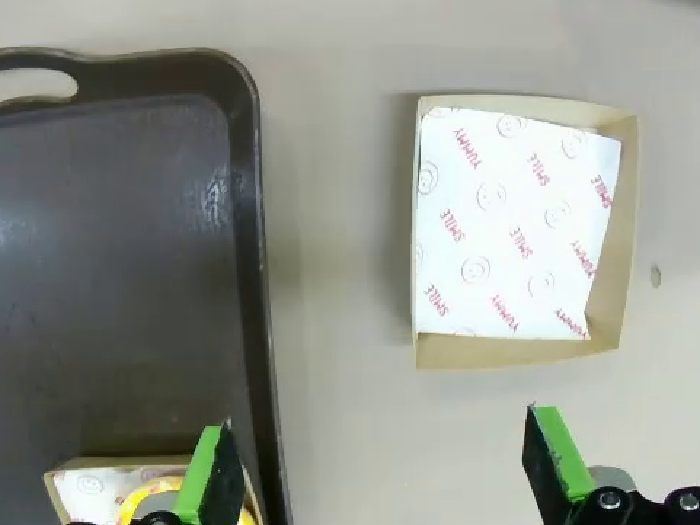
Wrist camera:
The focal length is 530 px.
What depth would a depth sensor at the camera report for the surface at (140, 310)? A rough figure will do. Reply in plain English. The depth of the surface at (140, 310) is 11 inches.
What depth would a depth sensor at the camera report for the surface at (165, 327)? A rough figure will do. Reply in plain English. The depth of the surface at (165, 327) is 11 inches.
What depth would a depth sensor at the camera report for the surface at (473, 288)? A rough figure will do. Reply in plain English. The depth of the surface at (473, 288) is 12 inches.
